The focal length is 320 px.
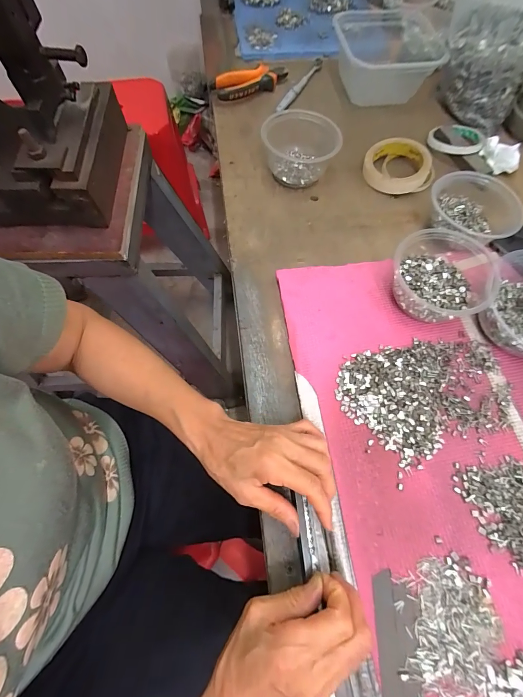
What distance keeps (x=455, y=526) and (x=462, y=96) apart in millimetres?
659

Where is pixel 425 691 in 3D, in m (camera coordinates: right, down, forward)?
(0.134, 0.279, 0.275)

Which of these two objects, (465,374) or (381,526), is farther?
(465,374)

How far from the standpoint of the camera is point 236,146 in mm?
517

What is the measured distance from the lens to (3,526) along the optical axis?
0.738 feet

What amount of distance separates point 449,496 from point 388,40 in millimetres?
885

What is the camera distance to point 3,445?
0.226 meters

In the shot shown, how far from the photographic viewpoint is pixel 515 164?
1.617ft

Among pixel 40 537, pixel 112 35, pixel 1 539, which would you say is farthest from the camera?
pixel 112 35

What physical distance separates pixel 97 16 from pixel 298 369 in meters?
1.278

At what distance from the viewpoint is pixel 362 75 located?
54.3cm

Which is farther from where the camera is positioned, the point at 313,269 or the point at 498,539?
the point at 313,269

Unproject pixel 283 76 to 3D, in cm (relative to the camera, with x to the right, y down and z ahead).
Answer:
(4.1, -51.0, 56.8)

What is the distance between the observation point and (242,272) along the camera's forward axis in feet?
1.422

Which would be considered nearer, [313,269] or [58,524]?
[58,524]

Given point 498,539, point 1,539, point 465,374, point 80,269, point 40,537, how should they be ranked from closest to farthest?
point 1,539, point 40,537, point 498,539, point 465,374, point 80,269

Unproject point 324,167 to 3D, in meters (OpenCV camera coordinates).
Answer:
(0.100, -0.290, 0.492)

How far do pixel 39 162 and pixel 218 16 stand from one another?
1.894 feet

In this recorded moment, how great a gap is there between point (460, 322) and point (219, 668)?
1.359ft

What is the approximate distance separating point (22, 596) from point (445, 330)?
471 mm

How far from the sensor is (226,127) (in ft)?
1.797

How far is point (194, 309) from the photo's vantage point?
1.228 meters

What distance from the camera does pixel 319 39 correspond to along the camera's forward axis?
24.11 inches
